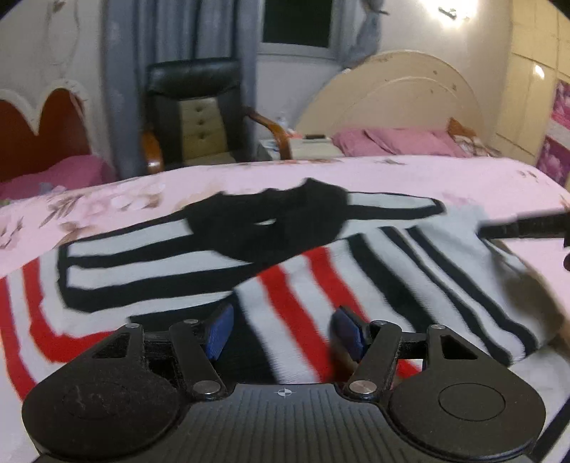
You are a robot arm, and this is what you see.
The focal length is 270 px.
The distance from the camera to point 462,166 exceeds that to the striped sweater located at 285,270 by 24 centimetres.
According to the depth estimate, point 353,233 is 22 centimetres from the camera.
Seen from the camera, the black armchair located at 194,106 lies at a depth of 98 centimetres.
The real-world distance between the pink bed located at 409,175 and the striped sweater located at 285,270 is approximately 26 centimetres.
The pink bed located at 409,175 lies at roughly 33 centimetres from the camera.
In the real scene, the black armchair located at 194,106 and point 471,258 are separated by 113 centimetres, point to point.
